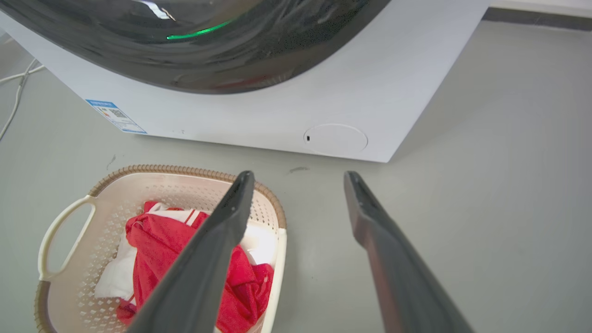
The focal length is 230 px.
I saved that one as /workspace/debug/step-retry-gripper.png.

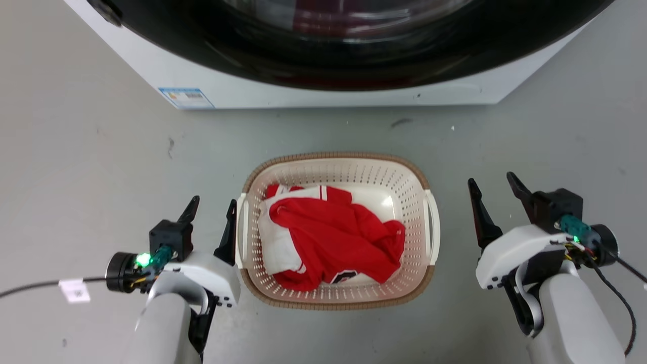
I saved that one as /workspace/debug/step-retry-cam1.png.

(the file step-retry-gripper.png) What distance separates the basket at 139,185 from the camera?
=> 14.8 inches
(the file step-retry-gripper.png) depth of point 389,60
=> 10.0 inches
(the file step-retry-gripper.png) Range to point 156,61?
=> 10.9 inches
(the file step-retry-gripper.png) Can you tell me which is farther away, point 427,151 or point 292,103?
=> Point 427,151
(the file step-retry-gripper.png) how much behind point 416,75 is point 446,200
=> 6.5 inches
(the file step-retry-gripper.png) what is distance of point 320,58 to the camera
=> 9.0 inches
